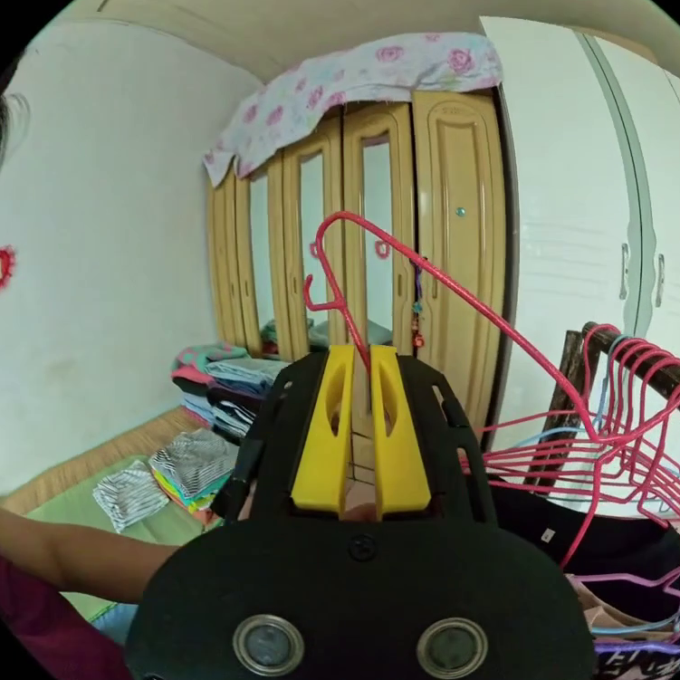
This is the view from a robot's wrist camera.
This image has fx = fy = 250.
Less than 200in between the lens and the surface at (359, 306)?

yes

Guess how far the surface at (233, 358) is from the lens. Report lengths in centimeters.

approximately 218.2cm

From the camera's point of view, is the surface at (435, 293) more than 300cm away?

no

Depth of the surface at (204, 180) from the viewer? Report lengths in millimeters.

approximately 2267mm

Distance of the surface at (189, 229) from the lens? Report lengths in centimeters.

approximately 230.1cm

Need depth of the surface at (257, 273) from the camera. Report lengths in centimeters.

approximately 243.7cm

